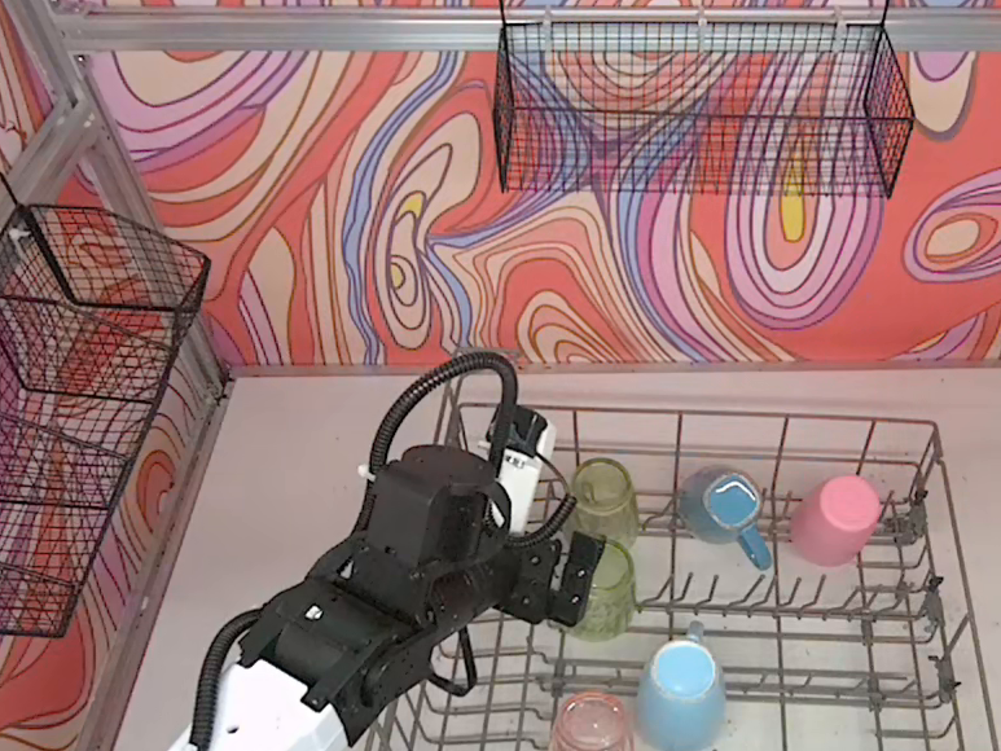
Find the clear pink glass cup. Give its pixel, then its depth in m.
(592, 747), 0.784 m
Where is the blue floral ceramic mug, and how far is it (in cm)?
(716, 505), 89.8 cm
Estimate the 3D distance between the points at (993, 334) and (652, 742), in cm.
73.5
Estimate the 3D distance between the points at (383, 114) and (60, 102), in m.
0.31
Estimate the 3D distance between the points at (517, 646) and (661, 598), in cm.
15.1
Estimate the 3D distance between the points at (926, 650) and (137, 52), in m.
0.99
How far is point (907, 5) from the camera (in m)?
0.94
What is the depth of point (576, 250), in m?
1.15
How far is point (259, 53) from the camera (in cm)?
95.9
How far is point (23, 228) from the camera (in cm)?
83.5
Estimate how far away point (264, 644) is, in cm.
50.8
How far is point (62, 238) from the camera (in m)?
0.96
